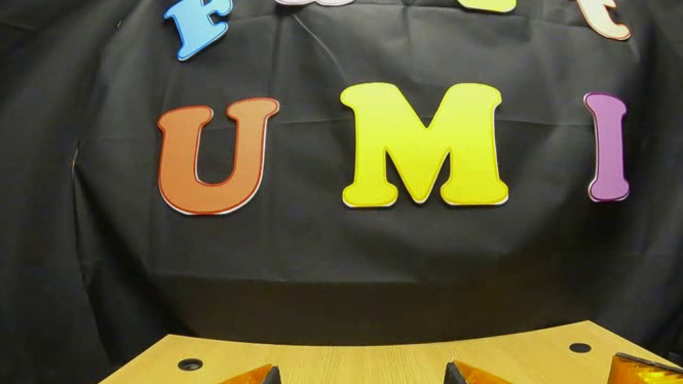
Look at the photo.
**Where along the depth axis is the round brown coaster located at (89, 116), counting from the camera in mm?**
can't see any round brown coaster

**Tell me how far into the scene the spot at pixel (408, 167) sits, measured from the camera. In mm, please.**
621 mm

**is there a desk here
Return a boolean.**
true

